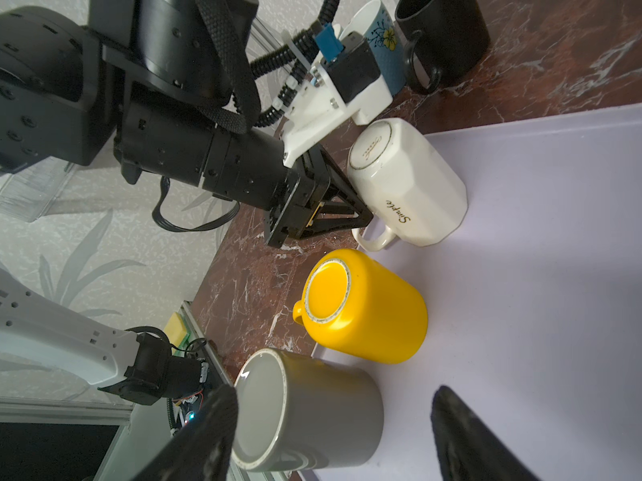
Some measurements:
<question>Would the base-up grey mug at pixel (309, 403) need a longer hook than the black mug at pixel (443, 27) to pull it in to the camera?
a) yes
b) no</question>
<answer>b</answer>
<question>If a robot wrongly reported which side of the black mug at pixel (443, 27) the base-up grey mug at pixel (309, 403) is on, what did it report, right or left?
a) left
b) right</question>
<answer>b</answer>
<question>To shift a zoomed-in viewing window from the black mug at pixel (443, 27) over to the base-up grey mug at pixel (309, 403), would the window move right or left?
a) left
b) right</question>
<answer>a</answer>
